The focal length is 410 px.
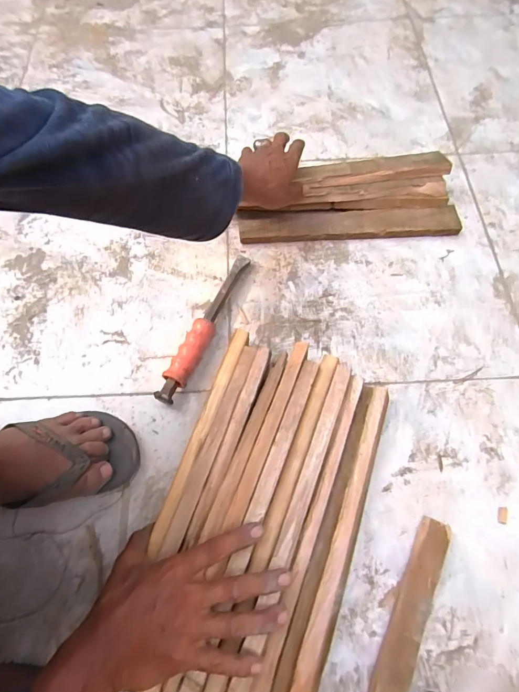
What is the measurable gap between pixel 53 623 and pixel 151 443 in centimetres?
20.1

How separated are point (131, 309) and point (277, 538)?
35.9 centimetres

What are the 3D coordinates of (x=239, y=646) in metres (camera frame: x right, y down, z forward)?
(-0.018, 0.264, 0.374)

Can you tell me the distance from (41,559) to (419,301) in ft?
1.874

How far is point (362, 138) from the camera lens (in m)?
0.718

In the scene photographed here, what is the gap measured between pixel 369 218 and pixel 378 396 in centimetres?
28.9

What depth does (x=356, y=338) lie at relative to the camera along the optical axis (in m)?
0.564

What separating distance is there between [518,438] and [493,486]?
0.071m

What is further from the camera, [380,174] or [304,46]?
[304,46]

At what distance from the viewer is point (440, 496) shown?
1.599 feet

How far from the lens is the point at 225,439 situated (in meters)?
0.455

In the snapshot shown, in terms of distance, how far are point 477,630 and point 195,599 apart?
0.300 m

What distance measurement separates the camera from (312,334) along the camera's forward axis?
566 mm

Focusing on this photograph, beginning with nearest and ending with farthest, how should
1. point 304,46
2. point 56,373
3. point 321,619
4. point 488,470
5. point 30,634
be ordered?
1. point 321,619
2. point 30,634
3. point 488,470
4. point 56,373
5. point 304,46

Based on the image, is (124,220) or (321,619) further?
(321,619)

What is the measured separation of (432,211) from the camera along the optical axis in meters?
0.619

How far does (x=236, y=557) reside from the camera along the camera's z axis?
0.403 metres

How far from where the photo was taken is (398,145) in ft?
2.314

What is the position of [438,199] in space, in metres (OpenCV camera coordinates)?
(0.272, -0.225, 0.619)

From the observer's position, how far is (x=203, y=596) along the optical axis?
1.197ft

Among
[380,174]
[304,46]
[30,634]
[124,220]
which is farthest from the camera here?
[304,46]

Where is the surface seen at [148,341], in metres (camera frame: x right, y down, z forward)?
(-0.152, -0.007, 0.561)

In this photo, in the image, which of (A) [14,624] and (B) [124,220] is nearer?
(B) [124,220]
